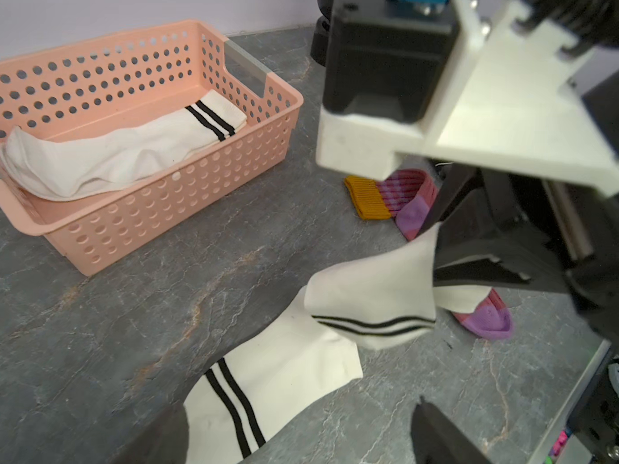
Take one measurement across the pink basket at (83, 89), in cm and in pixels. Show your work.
Physical span ≈ 22.1 cm
Edge pixels: (80, 42), (187, 217)
Span in the image = √((187 − 80)² + (217 − 42)²) = 205 px
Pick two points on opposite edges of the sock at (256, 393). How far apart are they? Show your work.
Physical span ≈ 7.4 cm
Edge pixels: (224, 356), (284, 425)
Span in the image = √((284 − 224)² + (425 − 356)²) = 91 px
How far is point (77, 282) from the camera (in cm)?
28.4
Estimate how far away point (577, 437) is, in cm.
29.2
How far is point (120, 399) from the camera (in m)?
0.242
